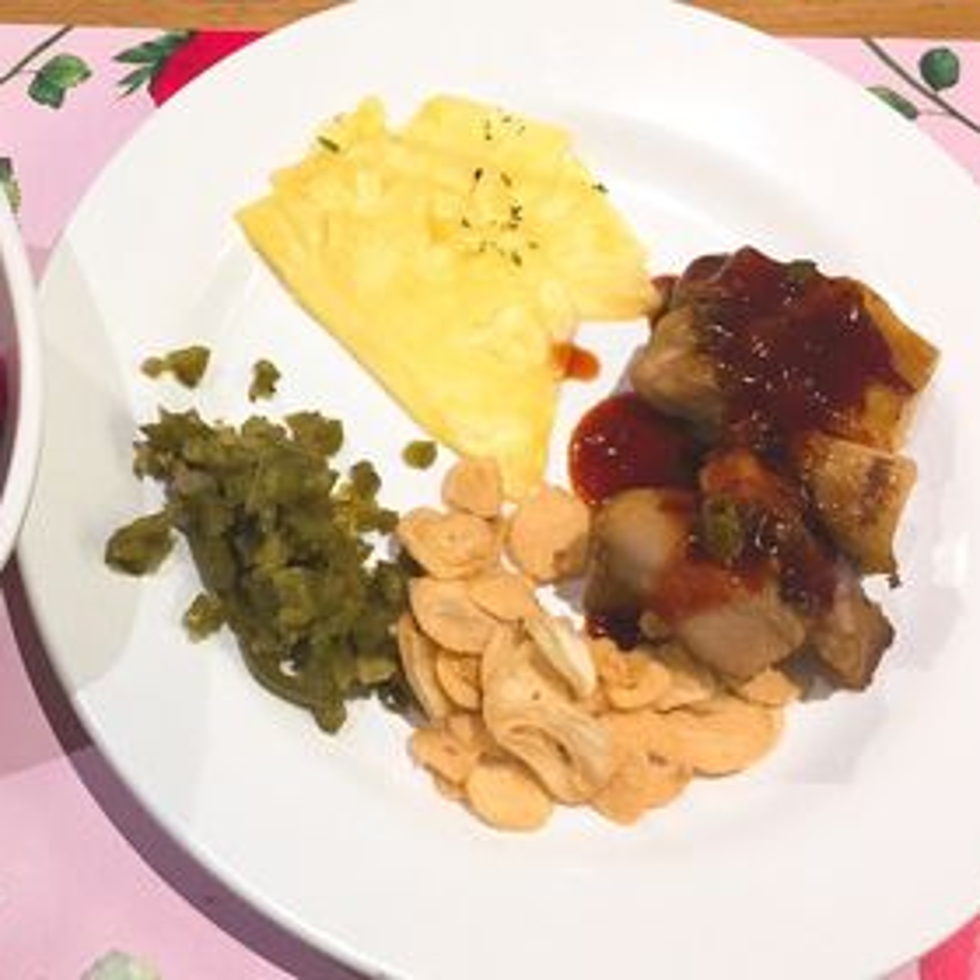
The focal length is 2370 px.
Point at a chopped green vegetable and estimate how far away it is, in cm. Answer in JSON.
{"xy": [278, 554], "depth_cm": 43.6}
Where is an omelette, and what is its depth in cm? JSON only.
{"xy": [453, 264], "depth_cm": 49.6}
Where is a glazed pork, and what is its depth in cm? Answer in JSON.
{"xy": [768, 470], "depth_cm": 45.5}
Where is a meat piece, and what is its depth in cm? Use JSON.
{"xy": [687, 586], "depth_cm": 44.8}
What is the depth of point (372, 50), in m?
0.497
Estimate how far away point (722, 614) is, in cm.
44.5
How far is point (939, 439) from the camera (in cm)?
47.6
